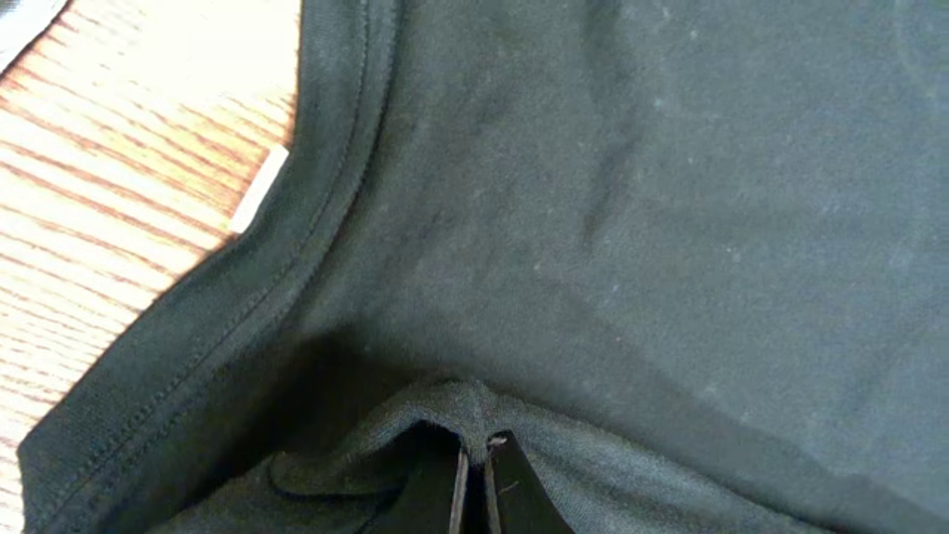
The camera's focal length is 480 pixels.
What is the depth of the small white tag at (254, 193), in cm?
13.8
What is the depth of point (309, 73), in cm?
13.9
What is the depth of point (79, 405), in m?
0.128
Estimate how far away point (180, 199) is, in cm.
13.3
